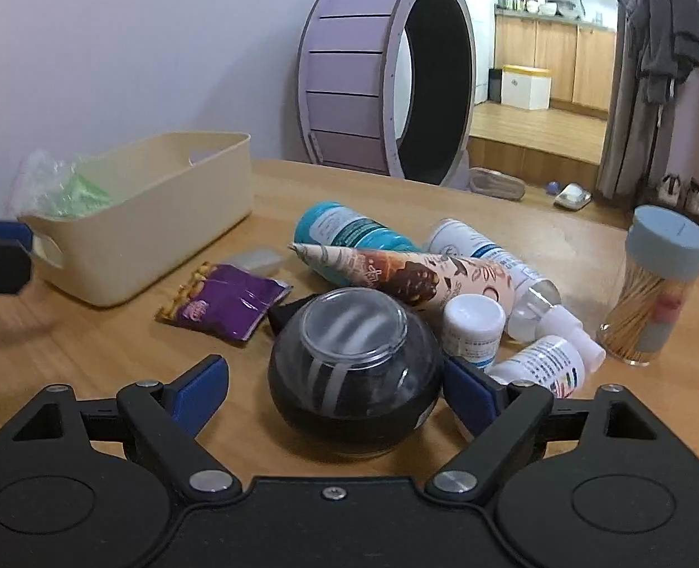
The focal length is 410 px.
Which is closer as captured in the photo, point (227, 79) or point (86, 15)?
point (86, 15)

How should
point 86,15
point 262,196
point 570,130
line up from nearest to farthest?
1. point 262,196
2. point 86,15
3. point 570,130

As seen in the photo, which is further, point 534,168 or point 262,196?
point 534,168

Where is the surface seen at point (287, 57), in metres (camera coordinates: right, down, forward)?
(-0.188, -0.697, 1.140)

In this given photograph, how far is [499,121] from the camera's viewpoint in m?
2.288

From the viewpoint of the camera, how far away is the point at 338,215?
0.841 ft

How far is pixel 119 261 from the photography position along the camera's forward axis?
241 millimetres

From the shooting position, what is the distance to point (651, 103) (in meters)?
1.228

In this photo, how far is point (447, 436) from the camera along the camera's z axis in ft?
0.572

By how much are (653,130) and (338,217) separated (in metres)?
1.742

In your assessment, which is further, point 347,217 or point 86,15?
point 86,15

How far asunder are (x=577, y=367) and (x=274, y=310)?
0.520 feet

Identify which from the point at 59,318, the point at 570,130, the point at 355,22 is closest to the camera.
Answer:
the point at 59,318

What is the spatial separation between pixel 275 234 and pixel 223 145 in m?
0.108

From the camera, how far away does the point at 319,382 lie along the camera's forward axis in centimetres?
13.6

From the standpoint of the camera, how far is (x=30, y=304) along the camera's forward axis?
25.5 cm

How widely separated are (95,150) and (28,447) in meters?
0.915

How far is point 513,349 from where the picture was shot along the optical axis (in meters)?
0.218

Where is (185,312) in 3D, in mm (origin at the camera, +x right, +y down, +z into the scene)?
(-97, 18, 234)

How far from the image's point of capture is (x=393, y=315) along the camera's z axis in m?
0.148

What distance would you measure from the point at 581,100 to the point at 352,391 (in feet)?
11.409

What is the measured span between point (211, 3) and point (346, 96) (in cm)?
44.1

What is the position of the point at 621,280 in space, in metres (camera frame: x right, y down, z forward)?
(0.208, 0.000, 0.269)
